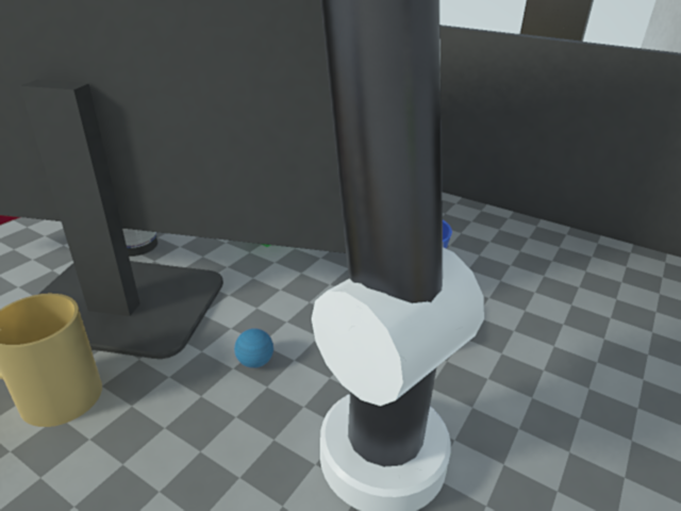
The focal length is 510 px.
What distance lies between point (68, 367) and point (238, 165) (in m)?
0.250

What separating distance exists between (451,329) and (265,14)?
0.305 meters

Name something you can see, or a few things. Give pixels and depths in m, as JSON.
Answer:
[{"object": "ball", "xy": [253, 348], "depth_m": 0.543}, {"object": "monitor", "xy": [165, 146], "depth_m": 0.521}]

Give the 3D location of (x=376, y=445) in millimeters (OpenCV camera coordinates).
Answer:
(29, 154, 417)

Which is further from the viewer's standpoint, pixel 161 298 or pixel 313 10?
pixel 161 298

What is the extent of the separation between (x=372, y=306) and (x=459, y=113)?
64.4cm

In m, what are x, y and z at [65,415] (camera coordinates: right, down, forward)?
(-0.266, 0.155, 0.495)

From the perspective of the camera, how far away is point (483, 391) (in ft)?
1.798

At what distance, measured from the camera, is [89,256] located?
1.906 ft

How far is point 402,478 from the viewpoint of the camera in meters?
0.420

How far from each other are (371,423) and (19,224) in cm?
70.6

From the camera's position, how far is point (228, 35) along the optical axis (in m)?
0.453

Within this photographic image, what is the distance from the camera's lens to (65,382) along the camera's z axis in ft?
1.573

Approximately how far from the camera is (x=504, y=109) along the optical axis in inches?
32.94

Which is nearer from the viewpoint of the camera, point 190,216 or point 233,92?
point 233,92

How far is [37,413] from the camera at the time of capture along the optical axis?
1.590ft

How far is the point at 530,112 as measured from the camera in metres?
0.817

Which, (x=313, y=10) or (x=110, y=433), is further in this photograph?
(x=110, y=433)
